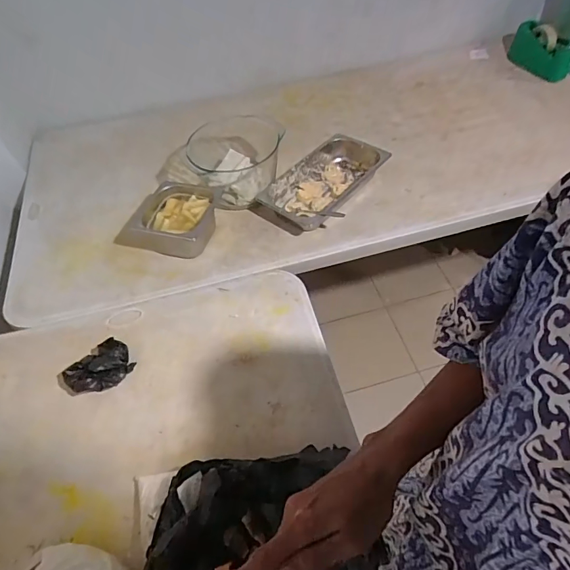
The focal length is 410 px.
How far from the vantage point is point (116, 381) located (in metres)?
0.746

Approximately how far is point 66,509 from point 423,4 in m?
1.175

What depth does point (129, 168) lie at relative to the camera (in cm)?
107.8

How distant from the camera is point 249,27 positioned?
3.161ft

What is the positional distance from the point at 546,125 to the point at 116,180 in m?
1.098

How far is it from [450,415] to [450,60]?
3.662 ft

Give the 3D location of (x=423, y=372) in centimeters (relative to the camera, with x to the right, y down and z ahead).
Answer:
(48.3, 30.7, 144.4)

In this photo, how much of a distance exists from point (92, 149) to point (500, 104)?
106.5cm

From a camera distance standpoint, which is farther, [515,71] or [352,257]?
[515,71]

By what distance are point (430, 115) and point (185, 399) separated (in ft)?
3.183

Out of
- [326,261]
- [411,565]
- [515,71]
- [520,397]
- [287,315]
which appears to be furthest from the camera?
[515,71]

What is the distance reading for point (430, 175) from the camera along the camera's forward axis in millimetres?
1003

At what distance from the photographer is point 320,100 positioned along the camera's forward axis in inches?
47.48

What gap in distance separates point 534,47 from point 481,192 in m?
0.504

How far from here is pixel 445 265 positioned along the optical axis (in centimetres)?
162.8

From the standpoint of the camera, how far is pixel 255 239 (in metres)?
0.928

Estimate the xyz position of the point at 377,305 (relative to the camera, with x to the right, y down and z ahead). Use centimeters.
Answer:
(36.4, 7.9, 162.1)

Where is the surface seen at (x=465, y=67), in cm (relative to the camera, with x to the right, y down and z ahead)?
(51.5, -62.0, 117.9)

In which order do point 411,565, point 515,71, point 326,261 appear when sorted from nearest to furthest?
1. point 411,565
2. point 326,261
3. point 515,71

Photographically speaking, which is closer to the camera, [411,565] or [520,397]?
[520,397]

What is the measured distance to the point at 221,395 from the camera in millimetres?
747

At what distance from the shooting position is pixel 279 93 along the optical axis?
3.975 ft

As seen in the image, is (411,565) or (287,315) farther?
(287,315)
